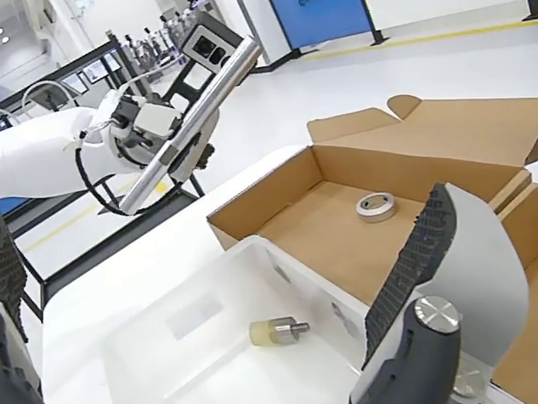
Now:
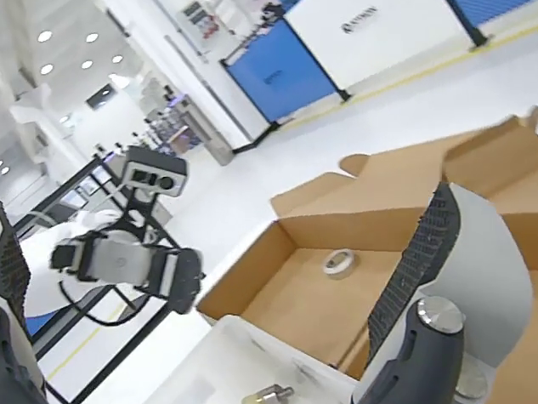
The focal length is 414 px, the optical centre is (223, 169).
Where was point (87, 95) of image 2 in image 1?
out of view
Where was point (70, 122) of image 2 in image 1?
[82, 2]
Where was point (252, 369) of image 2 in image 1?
[267, 296]
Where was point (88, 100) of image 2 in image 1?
out of view
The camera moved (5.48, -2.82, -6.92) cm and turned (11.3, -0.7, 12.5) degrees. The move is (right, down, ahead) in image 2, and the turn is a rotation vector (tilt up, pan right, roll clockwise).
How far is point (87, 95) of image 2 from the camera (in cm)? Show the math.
In image 1: out of view, so can't triangulate
Estimated depth ≈ 606.9 cm
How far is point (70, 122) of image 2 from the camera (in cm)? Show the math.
In image 1: (82, 2)
Lens distortion: small
Without the rotation = (82, 2) rotated by (-11.3, 0.7, -12.5) degrees = (72, 122)
Shift in x = 72 - 70 = 2 px, too small to triangulate
Estimated depth ≈ 582.2 cm
